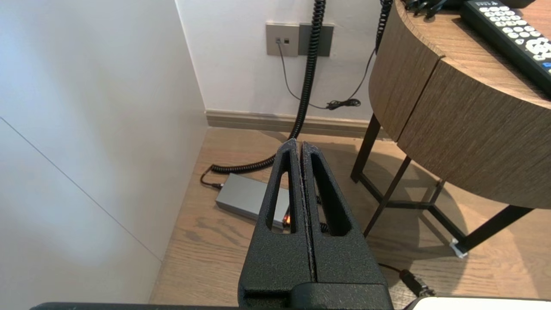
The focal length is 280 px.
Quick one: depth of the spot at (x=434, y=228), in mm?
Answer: 923 millimeters
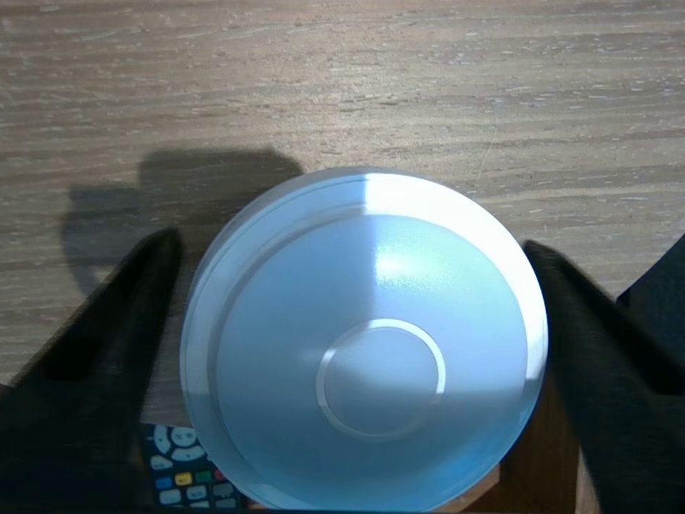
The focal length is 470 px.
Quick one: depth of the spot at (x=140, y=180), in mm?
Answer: 131 millimeters
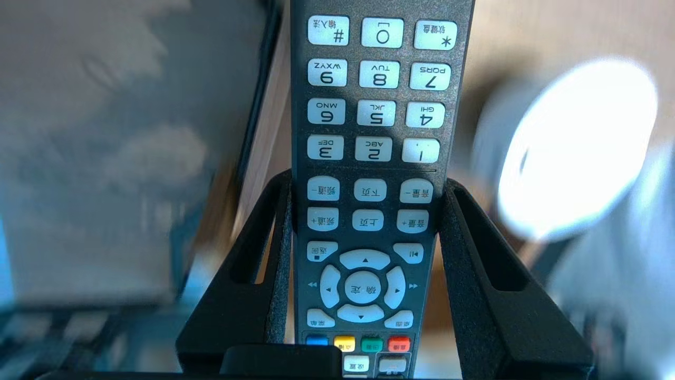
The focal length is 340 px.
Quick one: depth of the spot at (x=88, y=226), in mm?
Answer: 830 millimeters
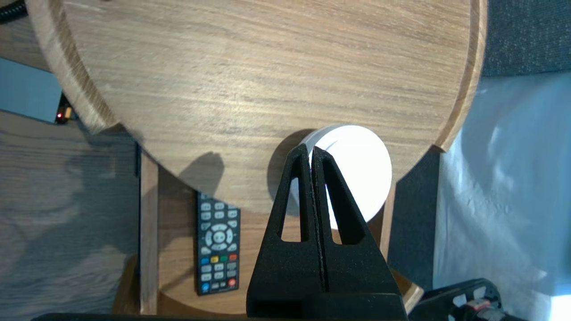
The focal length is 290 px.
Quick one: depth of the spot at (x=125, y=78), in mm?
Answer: 204 millimeters
